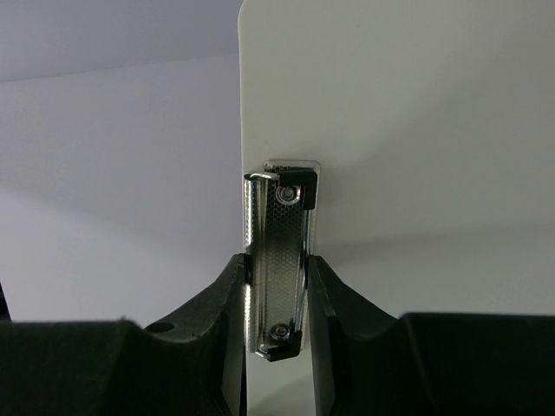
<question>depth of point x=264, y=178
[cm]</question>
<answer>approximately 12.7 centimetres</answer>
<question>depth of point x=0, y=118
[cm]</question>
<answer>approximately 72.4 centimetres</answer>
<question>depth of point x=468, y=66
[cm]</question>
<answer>approximately 11.8 centimetres</answer>
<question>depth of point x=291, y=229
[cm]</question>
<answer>approximately 13.6 centimetres</answer>
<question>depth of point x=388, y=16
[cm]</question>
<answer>approximately 11.3 centimetres</answer>
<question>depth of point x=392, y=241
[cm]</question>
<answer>approximately 14.3 centimetres</answer>
